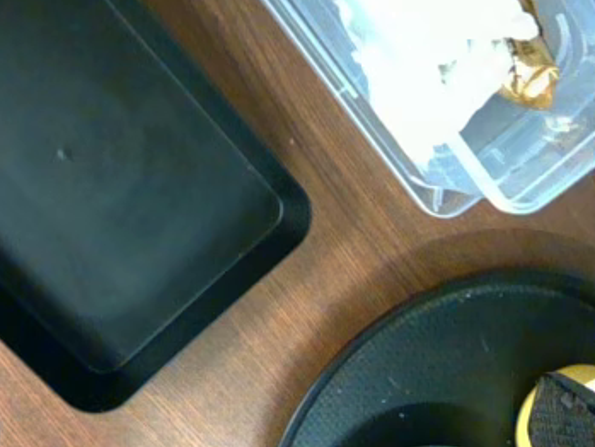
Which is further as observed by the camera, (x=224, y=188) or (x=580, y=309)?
(x=580, y=309)

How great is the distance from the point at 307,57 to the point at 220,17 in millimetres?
62

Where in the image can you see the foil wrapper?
[531,70]

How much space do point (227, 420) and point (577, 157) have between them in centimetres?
27.4

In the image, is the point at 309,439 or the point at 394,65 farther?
the point at 309,439

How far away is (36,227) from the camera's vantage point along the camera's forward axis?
33.8cm

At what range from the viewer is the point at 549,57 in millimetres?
374

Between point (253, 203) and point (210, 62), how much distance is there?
3.78 inches

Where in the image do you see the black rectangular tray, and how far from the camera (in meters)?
[62, 159], 0.338 meters

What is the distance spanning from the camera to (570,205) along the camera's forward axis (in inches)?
16.65

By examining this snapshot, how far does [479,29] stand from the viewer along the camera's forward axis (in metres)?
0.35

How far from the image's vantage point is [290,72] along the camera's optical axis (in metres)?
0.37

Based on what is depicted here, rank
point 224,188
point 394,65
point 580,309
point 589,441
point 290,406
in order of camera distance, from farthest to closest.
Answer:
point 580,309 → point 290,406 → point 224,188 → point 394,65 → point 589,441

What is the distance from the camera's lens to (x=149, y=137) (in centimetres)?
34.8

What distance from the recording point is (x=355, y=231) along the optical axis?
0.39 metres

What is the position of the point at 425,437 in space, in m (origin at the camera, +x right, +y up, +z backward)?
(0.092, -0.155, -0.410)

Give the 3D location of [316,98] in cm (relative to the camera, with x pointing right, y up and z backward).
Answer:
(1.2, 8.4, -37.1)

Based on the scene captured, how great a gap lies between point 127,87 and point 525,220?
0.974 feet

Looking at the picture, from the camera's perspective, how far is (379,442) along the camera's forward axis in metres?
0.40
